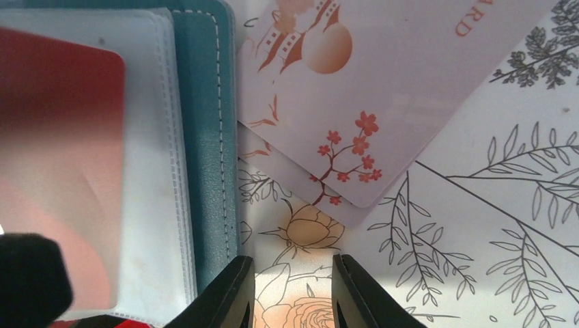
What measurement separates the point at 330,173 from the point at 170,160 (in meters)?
0.046

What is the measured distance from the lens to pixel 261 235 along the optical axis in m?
0.096

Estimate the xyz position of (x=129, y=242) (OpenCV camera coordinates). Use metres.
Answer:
(-0.052, 0.025, 0.094)

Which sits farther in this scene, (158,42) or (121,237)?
(121,237)

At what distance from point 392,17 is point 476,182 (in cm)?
5.0

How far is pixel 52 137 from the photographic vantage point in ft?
0.277

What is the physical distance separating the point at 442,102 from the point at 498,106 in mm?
14

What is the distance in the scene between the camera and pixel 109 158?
86 millimetres

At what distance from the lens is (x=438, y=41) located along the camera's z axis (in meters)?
0.070

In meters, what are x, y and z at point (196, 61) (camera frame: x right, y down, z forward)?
(-0.024, -0.027, 0.076)

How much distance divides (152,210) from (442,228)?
0.088m

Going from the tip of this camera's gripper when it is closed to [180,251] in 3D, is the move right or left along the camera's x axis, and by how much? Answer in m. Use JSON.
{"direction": "left", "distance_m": 0.037}

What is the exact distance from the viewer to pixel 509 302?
0.091 m

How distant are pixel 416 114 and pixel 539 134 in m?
0.032

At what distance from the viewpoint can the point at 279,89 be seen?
7.9 cm

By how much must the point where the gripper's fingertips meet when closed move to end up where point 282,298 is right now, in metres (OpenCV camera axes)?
(-0.005, 0.012, 0.007)

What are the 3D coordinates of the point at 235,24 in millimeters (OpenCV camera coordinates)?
(-14, -37, 77)

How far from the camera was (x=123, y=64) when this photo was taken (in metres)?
0.076

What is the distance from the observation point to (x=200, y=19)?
73 millimetres

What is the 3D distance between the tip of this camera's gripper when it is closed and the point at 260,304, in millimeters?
22

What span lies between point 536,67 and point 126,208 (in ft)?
0.387

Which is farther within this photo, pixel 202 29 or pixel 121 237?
pixel 121 237

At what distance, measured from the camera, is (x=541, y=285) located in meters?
0.088
